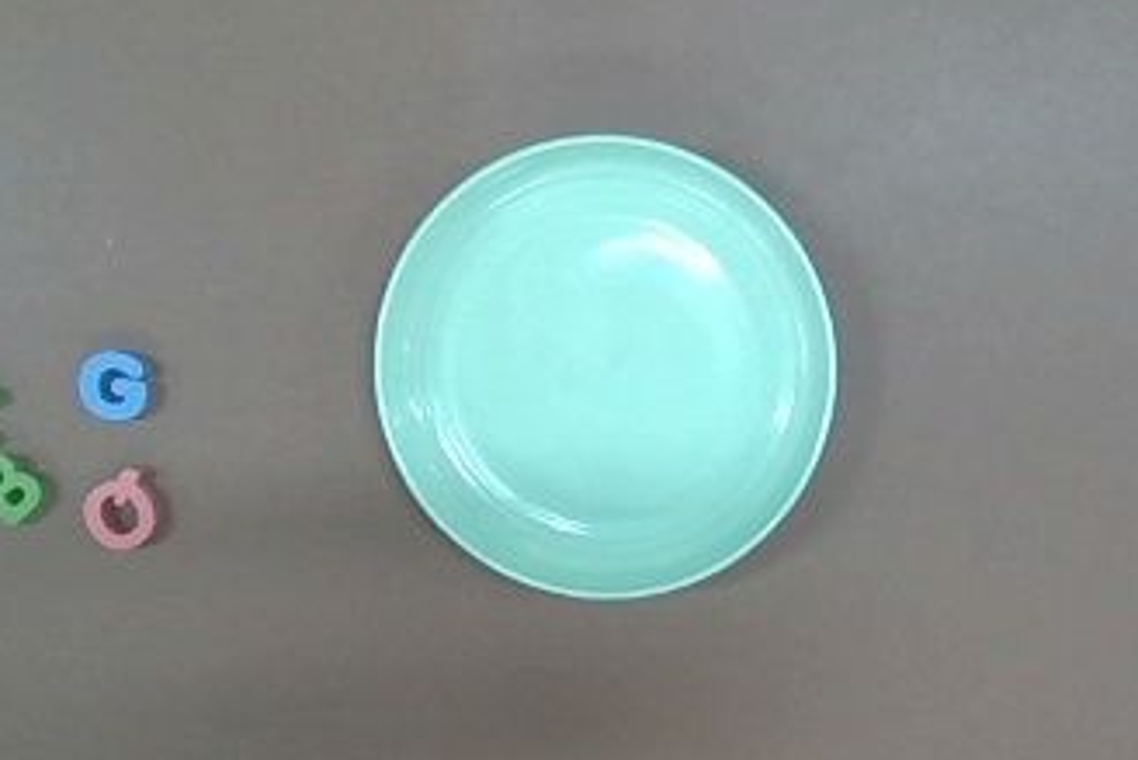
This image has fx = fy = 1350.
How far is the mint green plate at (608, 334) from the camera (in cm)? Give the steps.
Real size ≈ 19.9 cm
Opposite edges: (605, 137), (605, 598)
Size in the image = 598 − 137 = 461 px
Distance = focal length × real size ÷ size in the image = 1350 × 19.9 ÷ 461 = 58.3 cm
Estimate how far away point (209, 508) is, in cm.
61.6
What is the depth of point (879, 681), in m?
0.624
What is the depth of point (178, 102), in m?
0.584
